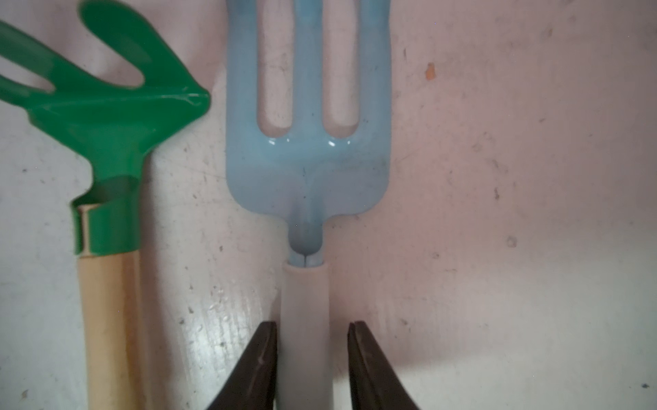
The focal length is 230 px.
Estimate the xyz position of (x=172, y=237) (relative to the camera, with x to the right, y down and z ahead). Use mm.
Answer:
(-61, 13, 96)

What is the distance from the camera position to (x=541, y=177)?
101 millimetres

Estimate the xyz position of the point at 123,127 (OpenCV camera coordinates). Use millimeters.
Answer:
(-73, -27, 86)

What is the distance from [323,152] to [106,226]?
0.08 m

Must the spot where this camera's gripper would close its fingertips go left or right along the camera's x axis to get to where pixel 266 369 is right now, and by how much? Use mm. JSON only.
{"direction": "left", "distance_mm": 18}

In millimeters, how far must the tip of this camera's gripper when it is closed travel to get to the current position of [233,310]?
39

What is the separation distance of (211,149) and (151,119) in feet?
0.07

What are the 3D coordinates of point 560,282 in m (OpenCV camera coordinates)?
(0.109, 0.033, 0.104)

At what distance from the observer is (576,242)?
0.10 metres

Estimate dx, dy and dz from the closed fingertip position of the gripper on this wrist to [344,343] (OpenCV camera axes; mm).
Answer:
(11, 6, 6)

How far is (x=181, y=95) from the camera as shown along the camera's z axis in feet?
0.28

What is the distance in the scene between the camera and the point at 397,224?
0.10m

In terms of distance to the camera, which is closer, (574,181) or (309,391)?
(309,391)

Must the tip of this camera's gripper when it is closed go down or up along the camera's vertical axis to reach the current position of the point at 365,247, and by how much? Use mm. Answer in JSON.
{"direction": "up", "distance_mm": 34}

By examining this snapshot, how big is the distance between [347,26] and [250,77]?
4.4 centimetres

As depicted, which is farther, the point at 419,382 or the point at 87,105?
the point at 419,382

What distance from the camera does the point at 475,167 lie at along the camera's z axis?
9.9 centimetres

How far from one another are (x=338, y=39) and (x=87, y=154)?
0.11m

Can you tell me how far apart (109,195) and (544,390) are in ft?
0.66

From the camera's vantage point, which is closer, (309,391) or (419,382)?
(309,391)

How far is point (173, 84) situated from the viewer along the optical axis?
0.266ft

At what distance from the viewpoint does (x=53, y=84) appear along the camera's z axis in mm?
75

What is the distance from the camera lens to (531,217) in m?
0.10

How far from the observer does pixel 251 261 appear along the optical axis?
0.10 meters

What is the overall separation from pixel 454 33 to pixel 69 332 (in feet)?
0.66
